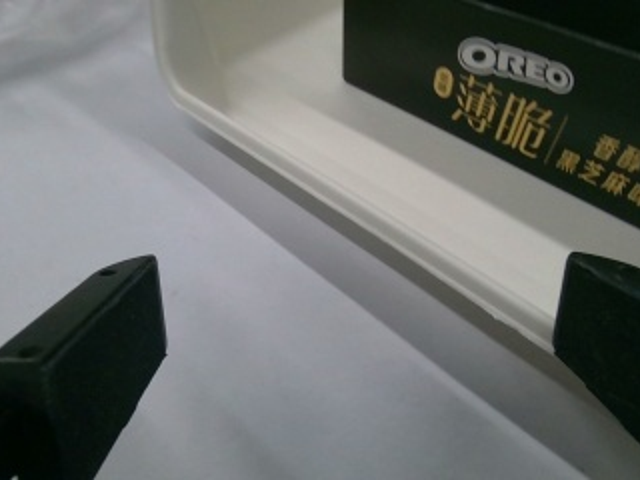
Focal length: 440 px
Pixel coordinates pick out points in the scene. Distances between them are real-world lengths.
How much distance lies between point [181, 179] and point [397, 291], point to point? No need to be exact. Between point [181, 179] and point [397, 291], the distance is 10 cm.
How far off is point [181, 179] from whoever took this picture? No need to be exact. Point [181, 179] has a depth from the camera of 18 cm.
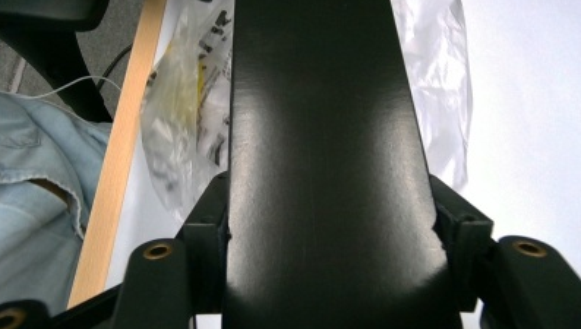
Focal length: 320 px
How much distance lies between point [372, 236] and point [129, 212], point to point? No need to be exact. Between point [372, 236] and point [129, 212], the distance is 26 cm.
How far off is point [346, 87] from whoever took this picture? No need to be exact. Point [346, 87] has a depth from the camera of 8 cm.
